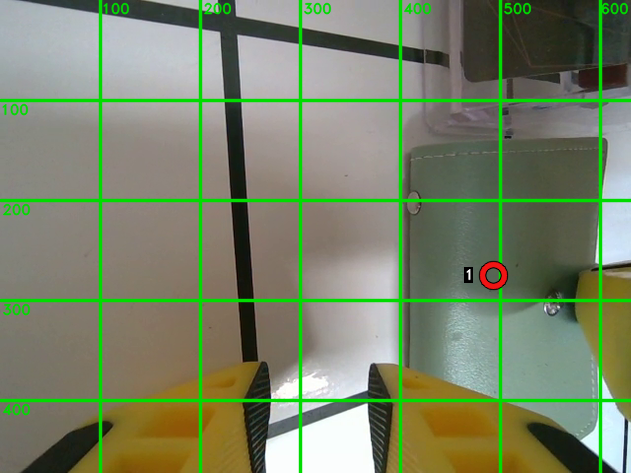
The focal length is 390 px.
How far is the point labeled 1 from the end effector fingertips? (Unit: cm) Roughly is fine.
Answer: 6cm.
